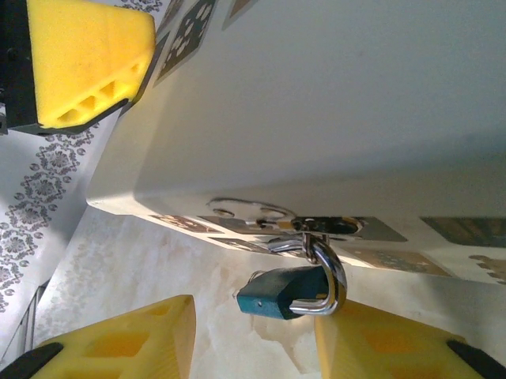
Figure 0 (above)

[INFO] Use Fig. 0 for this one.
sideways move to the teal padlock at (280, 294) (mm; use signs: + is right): 6
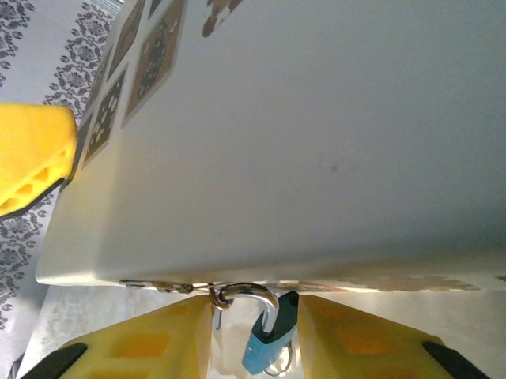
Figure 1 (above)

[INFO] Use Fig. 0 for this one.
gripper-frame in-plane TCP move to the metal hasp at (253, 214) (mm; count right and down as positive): [-1, -38]
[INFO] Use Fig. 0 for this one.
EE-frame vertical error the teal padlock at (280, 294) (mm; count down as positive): -15
